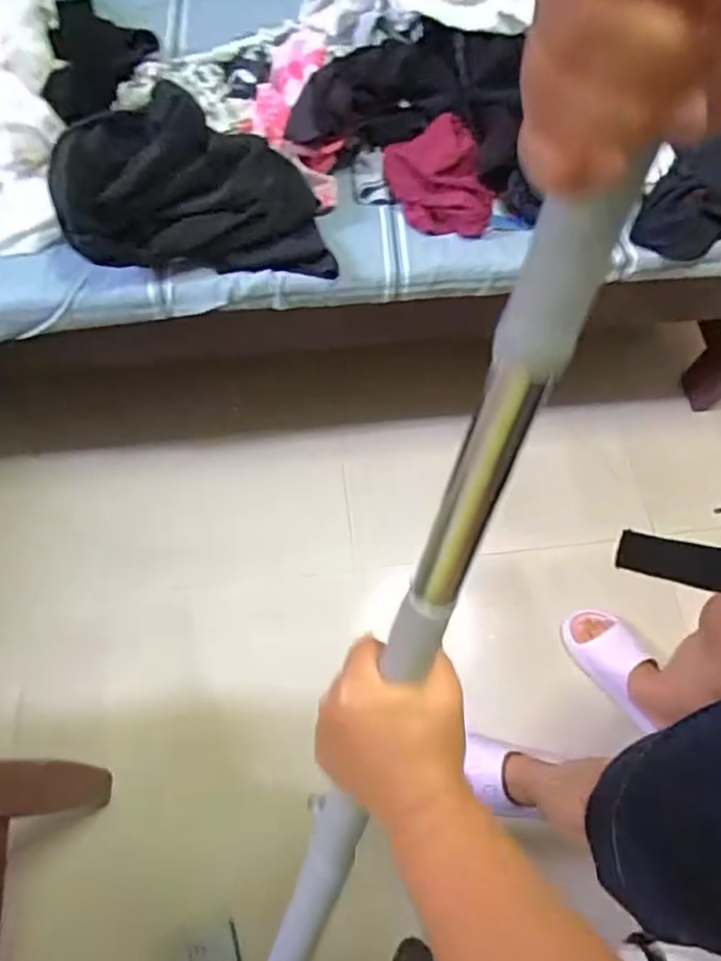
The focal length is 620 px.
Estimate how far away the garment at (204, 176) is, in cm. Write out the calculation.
Edge pixels: (48, 189), (317, 198)
Actual size ≈ 35.7 cm
Size in pixels = √((317 − 48)² + (198 − 189)²) = 269 px
Distance from the camera = focal length × actual size ÷ size in pixels = 620 × 35.7 ÷ 269 = 82.3 cm
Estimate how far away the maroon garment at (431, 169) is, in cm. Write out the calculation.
Edge pixels: (425, 129), (479, 237)
Actual size ≈ 17.3 cm
Size in pixels = √((479 − 425)² + (237 − 129)²) = 121 px
Distance from the camera = focal length × actual size ÷ size in pixels = 620 × 17.3 ÷ 121 = 88.6 cm
